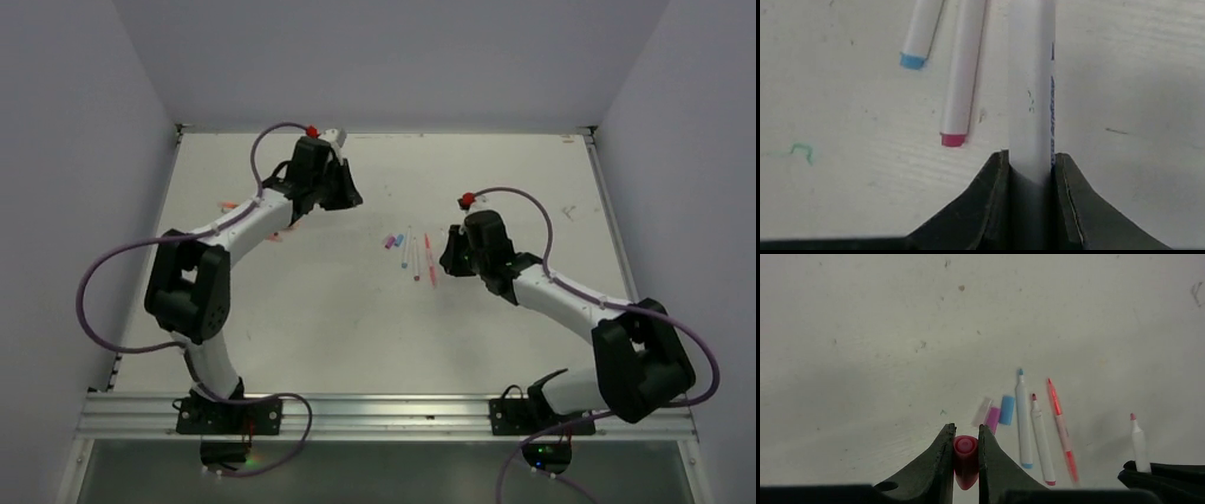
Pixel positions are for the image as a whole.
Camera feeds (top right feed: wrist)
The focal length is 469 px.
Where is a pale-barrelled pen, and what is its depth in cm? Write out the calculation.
Location: (1031, 80)
Opposite edges: (1008, 129), (1053, 129)
Span in pixels = 1053 - 1008 = 45 px
Real span: about 1.2 cm
Depth = focal length * real span / span in pixels = 469 * 1.2 / 45 = 12.5 cm
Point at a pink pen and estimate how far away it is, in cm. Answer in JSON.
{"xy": [965, 32], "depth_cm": 21.3}
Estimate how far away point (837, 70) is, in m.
0.242
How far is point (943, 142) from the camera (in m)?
0.218
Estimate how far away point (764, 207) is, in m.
0.259
